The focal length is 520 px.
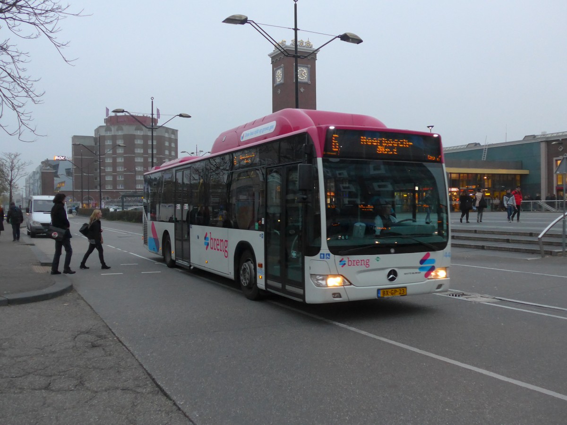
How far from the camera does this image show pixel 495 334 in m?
6.88

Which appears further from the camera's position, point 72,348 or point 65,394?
point 72,348

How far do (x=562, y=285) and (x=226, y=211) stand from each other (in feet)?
23.7

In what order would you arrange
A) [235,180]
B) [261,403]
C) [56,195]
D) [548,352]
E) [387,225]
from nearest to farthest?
[261,403] < [548,352] < [387,225] < [235,180] < [56,195]

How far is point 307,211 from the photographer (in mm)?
7477

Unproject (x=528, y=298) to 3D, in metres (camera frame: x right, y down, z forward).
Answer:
(4.50, 1.57, 9.55)

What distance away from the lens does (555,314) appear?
8133mm

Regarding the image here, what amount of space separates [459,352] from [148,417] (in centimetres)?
361

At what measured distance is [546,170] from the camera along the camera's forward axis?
57.2m

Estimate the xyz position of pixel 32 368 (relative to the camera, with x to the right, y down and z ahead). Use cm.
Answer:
(-268, 167, 555)

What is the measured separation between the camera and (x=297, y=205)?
772cm

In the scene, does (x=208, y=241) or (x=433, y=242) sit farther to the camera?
(x=208, y=241)

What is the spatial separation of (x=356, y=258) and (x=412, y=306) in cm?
205

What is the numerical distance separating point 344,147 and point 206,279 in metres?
6.26

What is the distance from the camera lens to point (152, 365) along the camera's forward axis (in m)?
5.62

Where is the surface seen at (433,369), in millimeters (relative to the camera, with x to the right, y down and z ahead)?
(1553, 1632, 5383)

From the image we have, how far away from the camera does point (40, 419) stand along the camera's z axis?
422 cm

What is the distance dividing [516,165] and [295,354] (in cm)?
6072

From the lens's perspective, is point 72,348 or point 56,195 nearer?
point 72,348

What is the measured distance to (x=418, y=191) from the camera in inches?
313

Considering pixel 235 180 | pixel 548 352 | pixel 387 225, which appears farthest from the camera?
pixel 235 180

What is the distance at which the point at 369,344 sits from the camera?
642 centimetres

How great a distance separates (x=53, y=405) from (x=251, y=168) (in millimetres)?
5679
